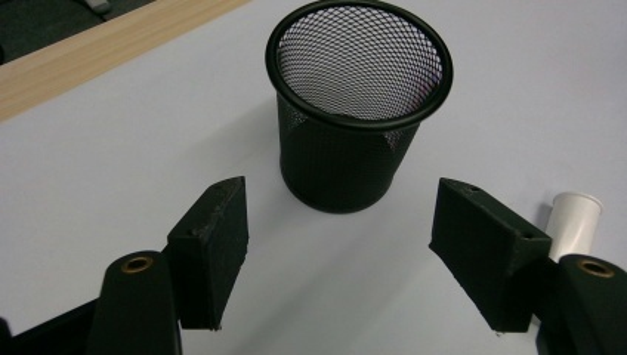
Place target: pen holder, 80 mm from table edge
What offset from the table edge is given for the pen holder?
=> 80 mm
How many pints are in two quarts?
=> There are four pints in two quarts.
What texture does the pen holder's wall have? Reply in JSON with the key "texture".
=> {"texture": "mesh"}
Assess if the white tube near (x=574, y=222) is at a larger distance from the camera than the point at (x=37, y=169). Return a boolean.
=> false
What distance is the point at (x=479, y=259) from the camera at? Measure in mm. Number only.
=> 79
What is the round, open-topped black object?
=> A pen holder
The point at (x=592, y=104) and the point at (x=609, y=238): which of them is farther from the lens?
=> point at (x=592, y=104)
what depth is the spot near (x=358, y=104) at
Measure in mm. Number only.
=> 222
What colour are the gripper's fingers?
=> The gripper's fingers are black.
